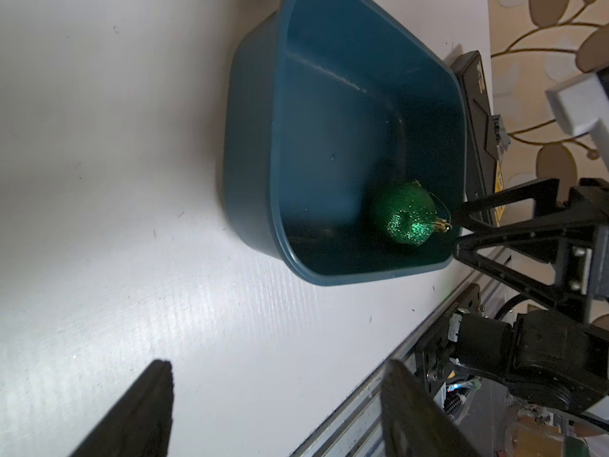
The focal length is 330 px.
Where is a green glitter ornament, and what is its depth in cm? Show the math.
Location: (405, 218)
Opposite edges: (379, 231), (433, 198)
Size in the image = sqrt((433 - 379)**2 + (231 - 198)**2) = 63 px
Actual size ~ 5.4 cm
Depth = focal length * actual size / size in the image = 330 * 5.4 / 63 = 28.3 cm
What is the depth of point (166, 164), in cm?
18.6
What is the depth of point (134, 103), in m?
0.174
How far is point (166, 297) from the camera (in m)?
0.187
